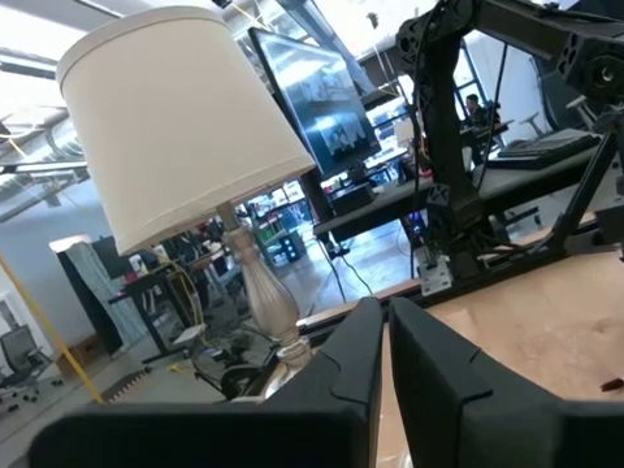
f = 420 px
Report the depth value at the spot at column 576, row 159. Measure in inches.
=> 36.1 in
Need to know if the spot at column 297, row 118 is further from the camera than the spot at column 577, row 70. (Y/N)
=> Y
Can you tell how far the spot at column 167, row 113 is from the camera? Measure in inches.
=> 16.9 in
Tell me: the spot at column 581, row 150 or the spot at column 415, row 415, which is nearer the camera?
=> the spot at column 415, row 415
